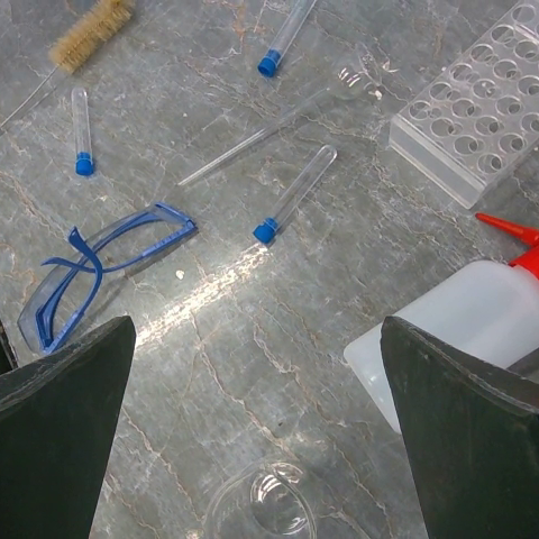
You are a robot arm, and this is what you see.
Input: From the viewpoint of the camera, is the white squeeze bottle at 490,309 to the right or left of the brown bristle brush at 104,19?
Output: right
Input: Tell me whether the white squeeze bottle at 490,309 has to head closer to the camera or farther from the camera to reach the brown bristle brush at 104,19.
Output: farther
